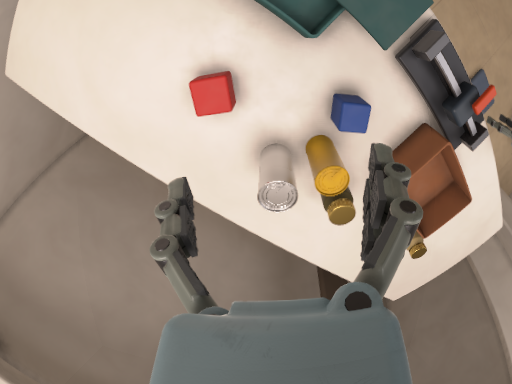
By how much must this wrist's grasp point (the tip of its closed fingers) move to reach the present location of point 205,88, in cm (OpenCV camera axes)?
(-8.9, -14.5, 16.2)

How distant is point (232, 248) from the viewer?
4.949 feet

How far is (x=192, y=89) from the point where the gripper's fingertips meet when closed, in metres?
0.244

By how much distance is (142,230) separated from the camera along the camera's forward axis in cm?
115.1

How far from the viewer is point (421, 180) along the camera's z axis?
43.7 cm

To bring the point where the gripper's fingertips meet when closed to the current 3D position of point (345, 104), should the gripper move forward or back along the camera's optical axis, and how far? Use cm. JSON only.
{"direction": "forward", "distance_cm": 15.6}

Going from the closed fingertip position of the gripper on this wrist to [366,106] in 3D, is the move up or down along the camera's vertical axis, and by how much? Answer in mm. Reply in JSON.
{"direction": "up", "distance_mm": 121}

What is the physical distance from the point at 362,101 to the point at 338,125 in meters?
0.057

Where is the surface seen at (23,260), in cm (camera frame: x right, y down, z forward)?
(-102.7, 30.3, 59.2)

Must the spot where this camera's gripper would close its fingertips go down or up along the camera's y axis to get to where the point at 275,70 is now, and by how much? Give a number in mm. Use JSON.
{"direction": "up", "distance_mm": 188}

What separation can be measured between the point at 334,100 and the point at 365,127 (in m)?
0.068

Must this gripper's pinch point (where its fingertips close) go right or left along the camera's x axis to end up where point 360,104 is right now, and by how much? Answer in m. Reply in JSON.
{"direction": "right", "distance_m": 0.143}

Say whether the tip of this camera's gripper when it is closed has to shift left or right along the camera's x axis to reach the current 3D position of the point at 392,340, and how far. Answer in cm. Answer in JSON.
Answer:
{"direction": "right", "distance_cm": 1.9}

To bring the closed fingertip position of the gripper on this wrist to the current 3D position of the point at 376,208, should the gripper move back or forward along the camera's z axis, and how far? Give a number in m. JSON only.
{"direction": "back", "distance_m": 0.056}

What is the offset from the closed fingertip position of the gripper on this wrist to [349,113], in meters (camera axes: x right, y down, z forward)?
(0.127, -0.110, 0.164)

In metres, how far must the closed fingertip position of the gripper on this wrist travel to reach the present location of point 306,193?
0.353

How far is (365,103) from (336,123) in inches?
2.29

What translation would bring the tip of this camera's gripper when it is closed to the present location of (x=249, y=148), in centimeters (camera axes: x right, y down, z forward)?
(-2.6, -7.4, 27.9)

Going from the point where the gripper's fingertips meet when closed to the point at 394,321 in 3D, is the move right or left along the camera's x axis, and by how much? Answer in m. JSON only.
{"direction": "right", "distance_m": 0.021}

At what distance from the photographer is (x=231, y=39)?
30.0cm
